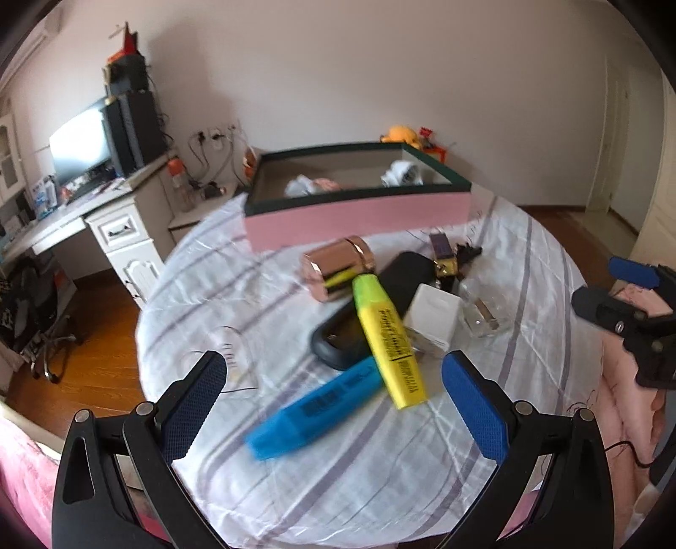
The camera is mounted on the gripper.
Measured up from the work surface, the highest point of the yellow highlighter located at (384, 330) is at thirty-one millimetres.
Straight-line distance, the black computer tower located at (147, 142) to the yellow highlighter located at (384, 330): one thousand two hundred sixty-seven millimetres.
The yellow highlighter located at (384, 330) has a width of twenty-five millimetres.
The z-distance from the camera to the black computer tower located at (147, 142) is eight hundred thirty-three millimetres.
